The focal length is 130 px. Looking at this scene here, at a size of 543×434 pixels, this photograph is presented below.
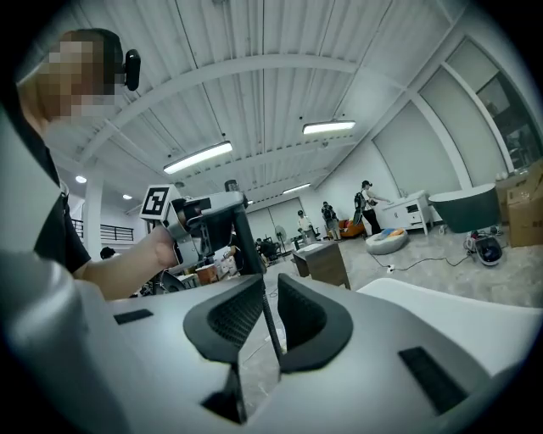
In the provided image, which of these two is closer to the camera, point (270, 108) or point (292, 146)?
point (270, 108)

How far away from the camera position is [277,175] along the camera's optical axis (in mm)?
4082

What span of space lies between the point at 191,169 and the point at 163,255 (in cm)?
283.2

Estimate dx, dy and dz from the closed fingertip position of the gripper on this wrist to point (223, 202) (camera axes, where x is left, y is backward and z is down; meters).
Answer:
(0.083, -0.114, -0.075)

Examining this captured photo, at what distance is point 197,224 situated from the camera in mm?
214

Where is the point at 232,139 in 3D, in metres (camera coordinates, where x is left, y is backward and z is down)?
(0.731, -2.045, -1.332)

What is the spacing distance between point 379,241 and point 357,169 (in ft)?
8.01

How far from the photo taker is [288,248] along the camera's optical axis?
5.11 m

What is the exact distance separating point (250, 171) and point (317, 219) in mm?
3186

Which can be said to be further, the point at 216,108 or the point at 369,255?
the point at 369,255

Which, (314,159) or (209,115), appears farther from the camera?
(314,159)

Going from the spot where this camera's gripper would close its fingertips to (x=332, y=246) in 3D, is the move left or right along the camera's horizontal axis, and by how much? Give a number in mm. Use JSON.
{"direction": "right", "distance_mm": 722}

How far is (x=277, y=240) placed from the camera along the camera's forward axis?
4901 mm

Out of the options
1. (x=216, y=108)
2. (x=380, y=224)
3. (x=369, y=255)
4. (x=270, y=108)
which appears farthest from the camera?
(x=380, y=224)

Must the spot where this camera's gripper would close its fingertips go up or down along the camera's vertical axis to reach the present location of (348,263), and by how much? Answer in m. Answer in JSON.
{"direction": "down", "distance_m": 0.968}

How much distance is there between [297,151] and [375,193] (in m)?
2.60

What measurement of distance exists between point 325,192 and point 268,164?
10.850 ft

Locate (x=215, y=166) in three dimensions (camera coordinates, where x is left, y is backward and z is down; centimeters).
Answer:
(127.9, -260.3, -105.2)

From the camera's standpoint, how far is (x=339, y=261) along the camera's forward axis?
1458 mm

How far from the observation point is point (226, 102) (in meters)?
1.34

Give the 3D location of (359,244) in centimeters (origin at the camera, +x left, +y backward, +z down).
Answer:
(-237.7, -316.8, 84.7)

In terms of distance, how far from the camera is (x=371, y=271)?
1.67 m

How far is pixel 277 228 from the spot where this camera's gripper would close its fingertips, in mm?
4815

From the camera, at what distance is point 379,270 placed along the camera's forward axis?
5.122 feet

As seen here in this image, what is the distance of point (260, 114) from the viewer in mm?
1703

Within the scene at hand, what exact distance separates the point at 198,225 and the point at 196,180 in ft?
9.75

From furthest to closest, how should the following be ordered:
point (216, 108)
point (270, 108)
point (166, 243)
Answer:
point (270, 108) → point (216, 108) → point (166, 243)
